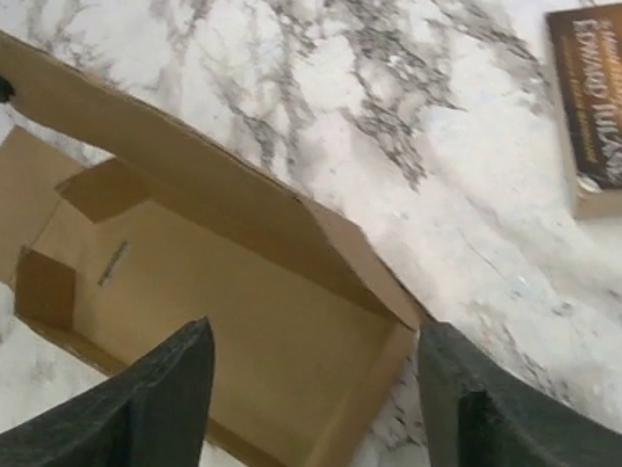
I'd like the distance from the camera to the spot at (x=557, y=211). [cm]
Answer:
about 33 centimeters
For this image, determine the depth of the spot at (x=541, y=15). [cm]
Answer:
about 39 centimeters
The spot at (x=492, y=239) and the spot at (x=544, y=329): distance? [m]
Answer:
about 0.05 meters
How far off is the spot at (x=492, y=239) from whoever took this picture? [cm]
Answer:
about 34 centimeters
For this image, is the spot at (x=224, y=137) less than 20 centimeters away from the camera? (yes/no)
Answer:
no
